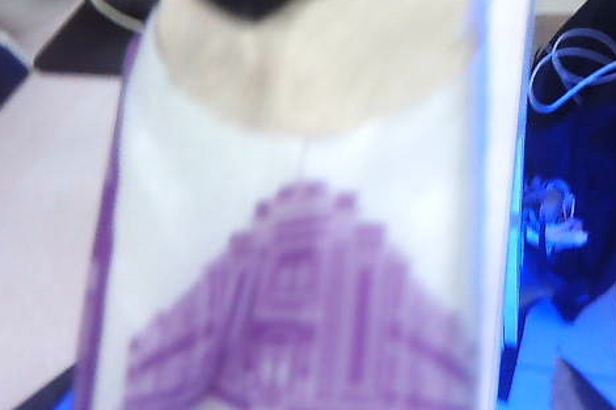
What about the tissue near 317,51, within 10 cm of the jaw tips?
Yes.
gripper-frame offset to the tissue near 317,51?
Right 0.2 cm, then up 5.3 cm, then forward 0.5 cm.
